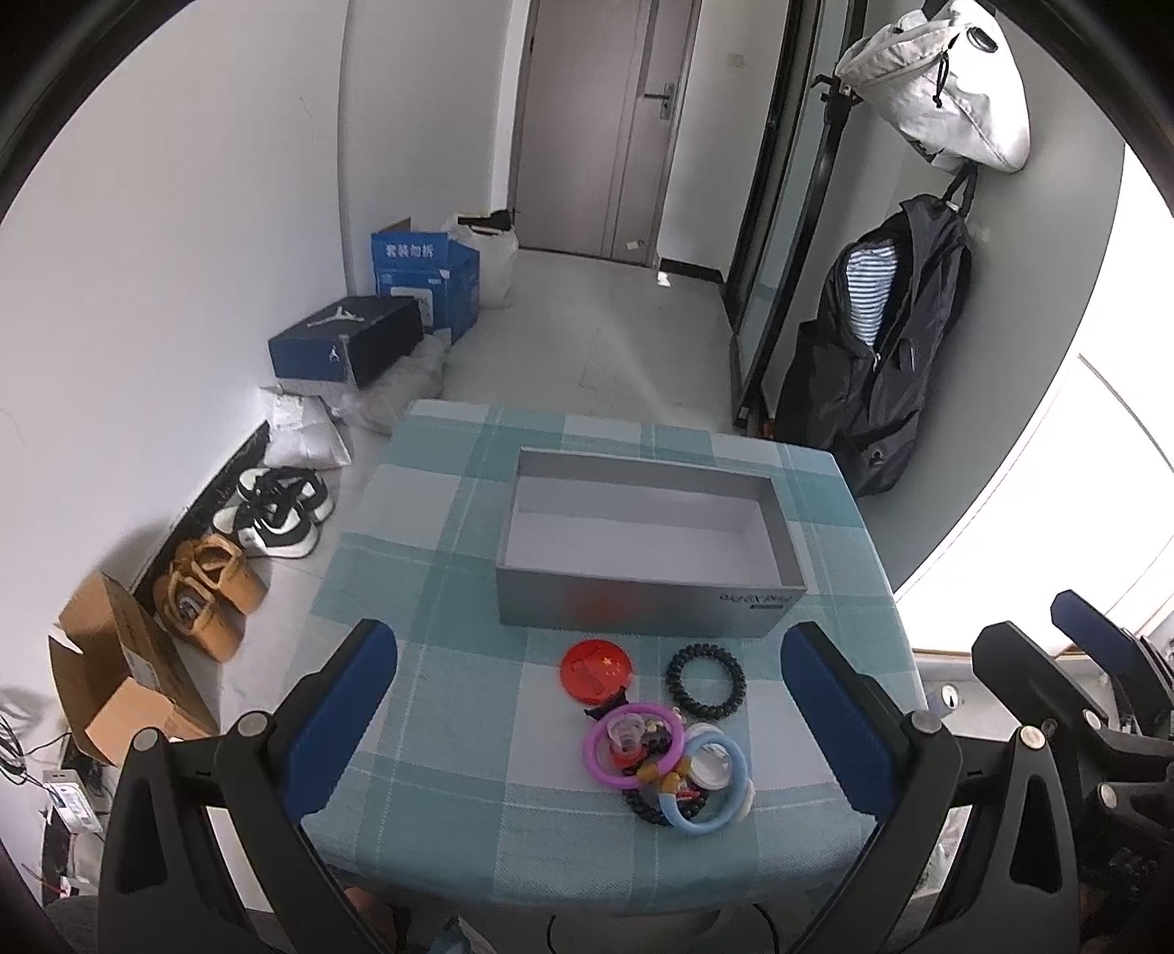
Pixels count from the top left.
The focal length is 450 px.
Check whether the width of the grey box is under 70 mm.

No

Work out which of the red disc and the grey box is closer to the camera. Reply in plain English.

The red disc and the grey box differ in depth, and the closer of them is the red disc.

